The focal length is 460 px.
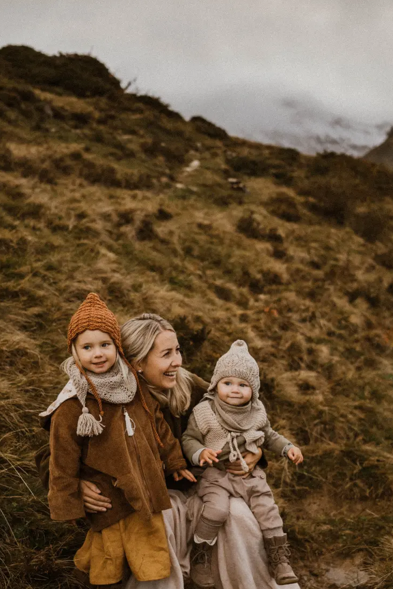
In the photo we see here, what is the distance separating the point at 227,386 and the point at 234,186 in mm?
11024

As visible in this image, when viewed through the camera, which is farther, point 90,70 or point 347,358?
point 90,70

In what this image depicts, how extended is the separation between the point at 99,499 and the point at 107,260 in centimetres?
493

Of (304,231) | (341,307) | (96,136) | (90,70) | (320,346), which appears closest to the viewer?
(320,346)

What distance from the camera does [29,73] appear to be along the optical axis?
17.8 metres

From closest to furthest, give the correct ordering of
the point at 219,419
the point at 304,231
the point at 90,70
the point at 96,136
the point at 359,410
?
the point at 219,419
the point at 359,410
the point at 304,231
the point at 96,136
the point at 90,70

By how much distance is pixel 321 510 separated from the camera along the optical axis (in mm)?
4135

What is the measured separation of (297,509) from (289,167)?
13913 millimetres

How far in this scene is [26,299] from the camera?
5.36 metres

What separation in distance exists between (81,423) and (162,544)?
2.70 ft

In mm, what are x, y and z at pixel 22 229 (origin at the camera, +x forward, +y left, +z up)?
(6896, 2580, 961)

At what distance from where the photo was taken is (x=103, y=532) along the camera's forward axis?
2.36 m

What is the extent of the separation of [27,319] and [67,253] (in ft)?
6.20

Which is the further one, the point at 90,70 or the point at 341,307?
the point at 90,70

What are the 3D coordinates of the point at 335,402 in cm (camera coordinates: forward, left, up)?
(551, -170, -133)

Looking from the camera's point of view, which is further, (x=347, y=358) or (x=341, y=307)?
(x=341, y=307)

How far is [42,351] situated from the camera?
15.4 ft

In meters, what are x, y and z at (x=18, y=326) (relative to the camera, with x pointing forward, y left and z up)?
(4.90, 1.89, -0.35)

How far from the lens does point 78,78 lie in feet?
60.9

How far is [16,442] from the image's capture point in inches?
133

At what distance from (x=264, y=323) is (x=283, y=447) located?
13.6 feet

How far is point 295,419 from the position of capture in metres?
5.16

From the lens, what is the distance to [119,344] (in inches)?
96.2
